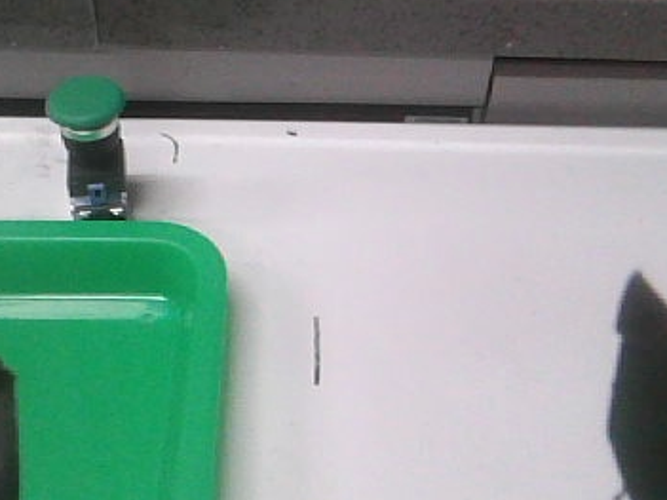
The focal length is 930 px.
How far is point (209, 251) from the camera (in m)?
0.442
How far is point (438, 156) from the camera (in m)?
0.541
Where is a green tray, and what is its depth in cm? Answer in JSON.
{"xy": [105, 312], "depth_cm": 45.0}
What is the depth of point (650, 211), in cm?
51.0
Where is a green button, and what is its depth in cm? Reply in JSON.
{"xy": [84, 103], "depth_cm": 45.5}
